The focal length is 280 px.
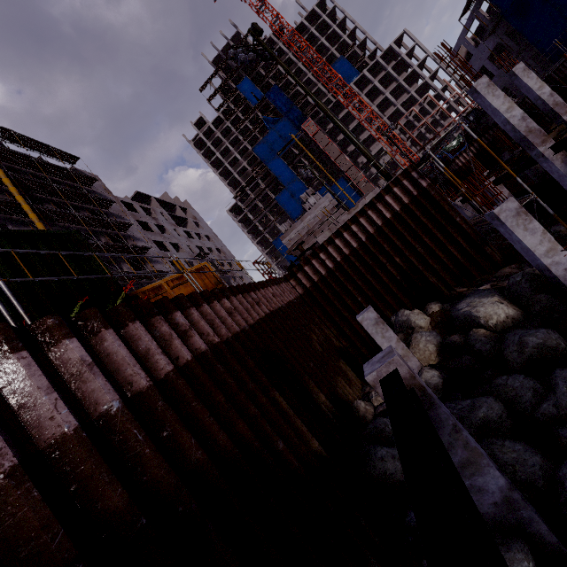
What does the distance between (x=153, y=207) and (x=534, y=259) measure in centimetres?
5324

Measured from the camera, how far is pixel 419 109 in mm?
66500

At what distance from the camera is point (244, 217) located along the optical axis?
79500mm

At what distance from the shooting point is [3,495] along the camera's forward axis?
1992mm

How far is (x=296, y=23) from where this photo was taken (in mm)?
78938

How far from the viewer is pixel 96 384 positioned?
303 centimetres

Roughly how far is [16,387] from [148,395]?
4.16ft

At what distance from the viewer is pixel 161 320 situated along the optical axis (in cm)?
458

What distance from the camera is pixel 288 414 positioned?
5695 mm

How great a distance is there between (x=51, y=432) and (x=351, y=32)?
98.5 meters

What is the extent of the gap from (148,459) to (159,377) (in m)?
1.14

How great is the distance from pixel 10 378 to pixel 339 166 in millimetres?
73565

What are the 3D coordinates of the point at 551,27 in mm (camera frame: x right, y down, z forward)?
(24947, -23875, 26391)

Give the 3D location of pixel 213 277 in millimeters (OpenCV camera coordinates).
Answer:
(-2477, -202, 9969)

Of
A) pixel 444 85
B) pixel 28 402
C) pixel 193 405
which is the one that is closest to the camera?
pixel 28 402

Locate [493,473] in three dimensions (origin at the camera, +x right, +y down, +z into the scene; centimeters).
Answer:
(300, 271, 404)

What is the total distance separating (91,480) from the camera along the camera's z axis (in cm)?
245

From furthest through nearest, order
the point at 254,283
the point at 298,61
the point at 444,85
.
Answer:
the point at 298,61 → the point at 444,85 → the point at 254,283

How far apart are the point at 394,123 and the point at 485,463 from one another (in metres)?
83.6

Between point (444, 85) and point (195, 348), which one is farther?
point (444, 85)

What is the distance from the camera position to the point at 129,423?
3002 millimetres

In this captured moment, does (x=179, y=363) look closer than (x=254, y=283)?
Yes
